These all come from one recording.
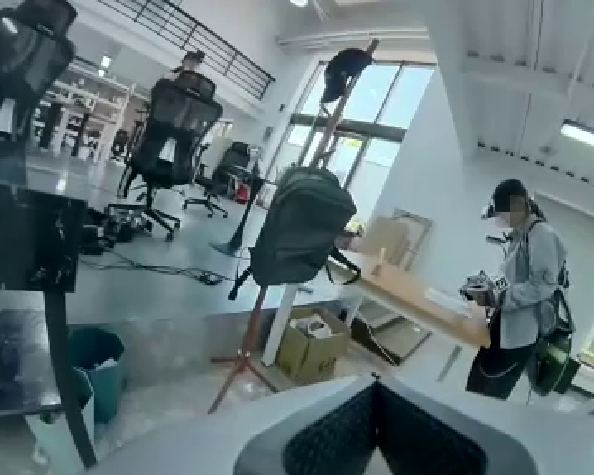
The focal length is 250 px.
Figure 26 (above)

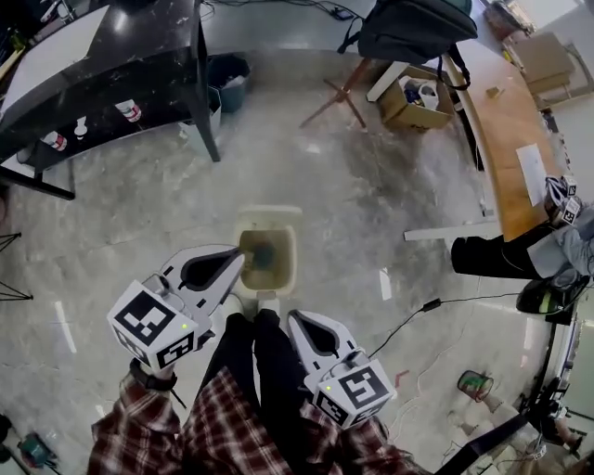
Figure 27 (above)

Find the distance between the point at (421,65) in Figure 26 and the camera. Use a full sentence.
The z-distance from the camera to the point at (421,65) in Figure 26 is 4.24 m.
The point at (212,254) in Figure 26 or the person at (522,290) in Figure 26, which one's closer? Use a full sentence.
Checking the person at (522,290) in Figure 26 against the point at (212,254) in Figure 26, the one with less depth is the person at (522,290) in Figure 26.
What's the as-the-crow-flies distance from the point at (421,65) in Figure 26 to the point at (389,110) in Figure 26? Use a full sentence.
The Euclidean distance from the point at (421,65) in Figure 26 to the point at (389,110) in Figure 26 measures 1.25 m.
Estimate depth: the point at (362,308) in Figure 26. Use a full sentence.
Seen from the camera, the point at (362,308) in Figure 26 lies at a depth of 2.33 m.
